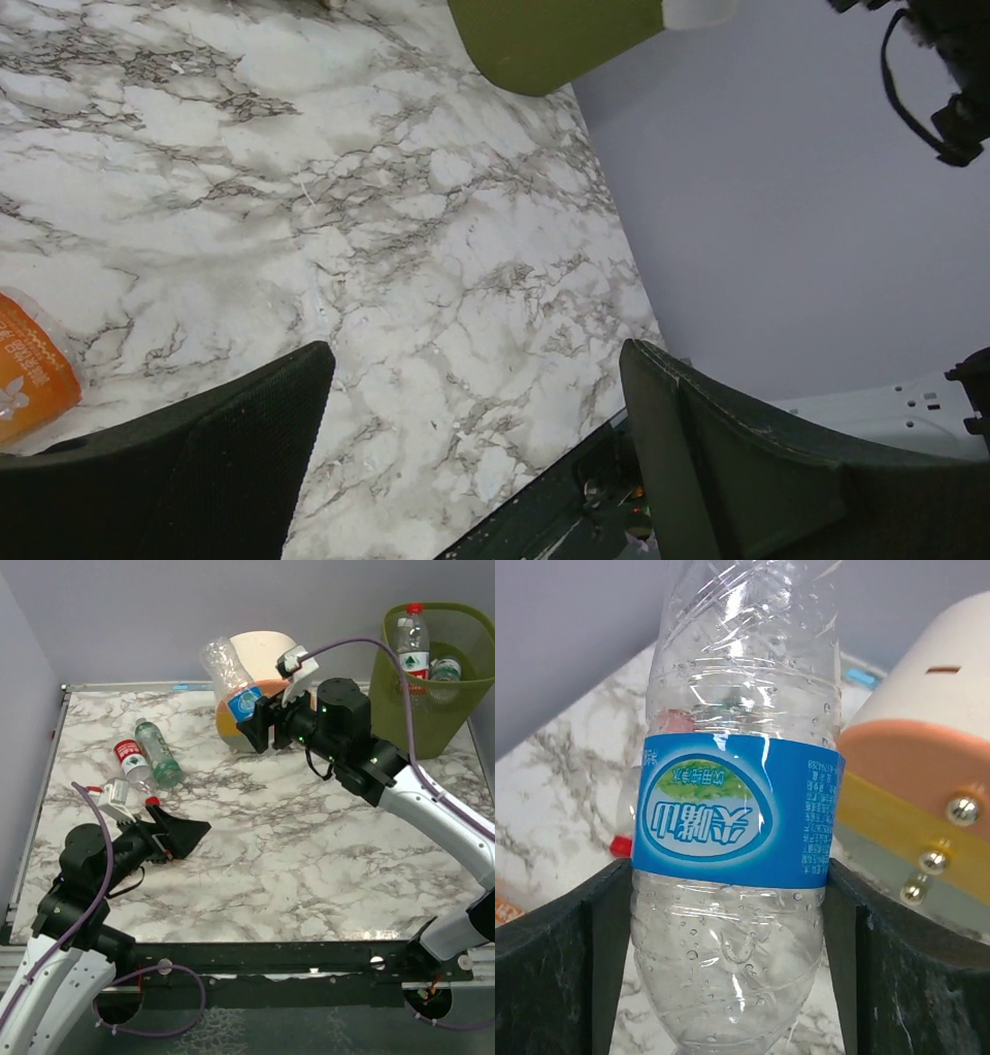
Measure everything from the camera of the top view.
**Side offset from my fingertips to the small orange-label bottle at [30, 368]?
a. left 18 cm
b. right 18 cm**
a

